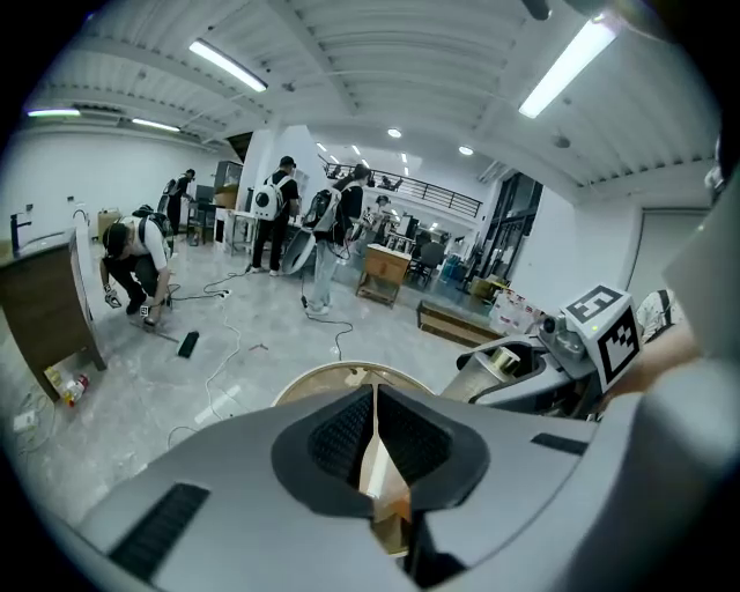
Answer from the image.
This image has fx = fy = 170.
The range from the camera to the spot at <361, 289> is 259.6 cm.
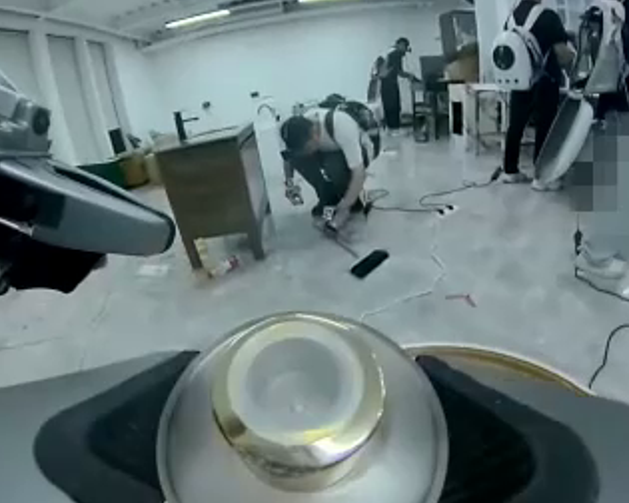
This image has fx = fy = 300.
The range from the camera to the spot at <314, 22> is 473.8 cm.
